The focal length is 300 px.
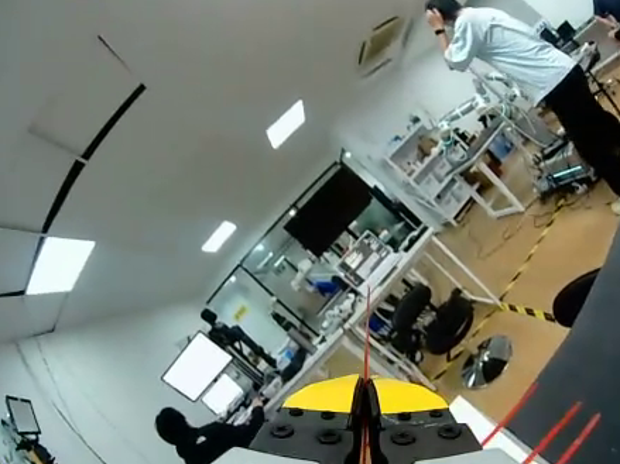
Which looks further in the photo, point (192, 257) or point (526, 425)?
point (192, 257)

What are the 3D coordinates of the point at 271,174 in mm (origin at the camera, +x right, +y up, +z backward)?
(-601, 884, -4510)

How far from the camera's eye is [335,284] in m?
3.163

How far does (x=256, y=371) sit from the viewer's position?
284.5 centimetres

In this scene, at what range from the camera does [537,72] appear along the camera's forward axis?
95.2 centimetres

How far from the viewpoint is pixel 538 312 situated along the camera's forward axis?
1.250 m

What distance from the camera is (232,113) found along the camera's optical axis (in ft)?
8.476

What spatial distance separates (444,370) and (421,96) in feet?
14.438

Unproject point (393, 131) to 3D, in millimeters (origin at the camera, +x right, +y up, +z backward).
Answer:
(1312, 1665, -4560)

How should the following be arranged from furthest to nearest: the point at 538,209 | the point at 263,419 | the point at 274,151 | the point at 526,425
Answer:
the point at 274,151 → the point at 538,209 → the point at 263,419 → the point at 526,425

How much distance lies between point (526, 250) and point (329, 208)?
60.54 inches

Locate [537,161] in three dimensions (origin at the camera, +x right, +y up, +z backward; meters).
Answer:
(2.191, 0.752, -2.249)

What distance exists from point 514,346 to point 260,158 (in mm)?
3463

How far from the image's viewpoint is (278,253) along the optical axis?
5875 millimetres

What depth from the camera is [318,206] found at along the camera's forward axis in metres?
2.112

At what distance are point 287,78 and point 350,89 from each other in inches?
64.85

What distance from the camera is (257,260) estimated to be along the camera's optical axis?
594.8 centimetres

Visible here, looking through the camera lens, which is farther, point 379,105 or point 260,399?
point 379,105

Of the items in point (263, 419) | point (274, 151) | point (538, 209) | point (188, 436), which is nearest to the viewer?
point (188, 436)

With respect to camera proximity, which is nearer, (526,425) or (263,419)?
(526,425)

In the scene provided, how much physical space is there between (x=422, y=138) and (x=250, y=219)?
3.197 metres

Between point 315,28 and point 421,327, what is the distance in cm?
295.8

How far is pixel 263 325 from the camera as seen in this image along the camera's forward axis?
19.028 ft
